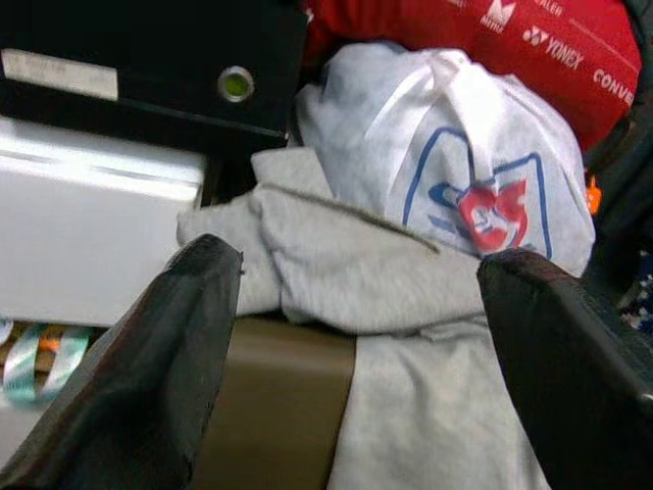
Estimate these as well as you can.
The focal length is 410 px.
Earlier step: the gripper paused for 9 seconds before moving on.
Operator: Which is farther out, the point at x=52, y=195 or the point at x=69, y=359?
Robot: Measured from the camera, the farther of the point at x=52, y=195 and the point at x=69, y=359 is the point at x=69, y=359.
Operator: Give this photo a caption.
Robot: A gripper reaches toward a crumpled light grey cloth among boxes and bags.
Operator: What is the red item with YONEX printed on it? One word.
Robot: Bag
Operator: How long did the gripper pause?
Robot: 9 seconds
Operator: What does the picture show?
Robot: Two dark gripper fingers are in front of a grey cloth, with a brown box, a black and white box, a white fabric bundle and a red bag around it.
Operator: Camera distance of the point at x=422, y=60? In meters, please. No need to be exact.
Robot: The distance from the camera to the point at x=422, y=60 is 0.41 m.
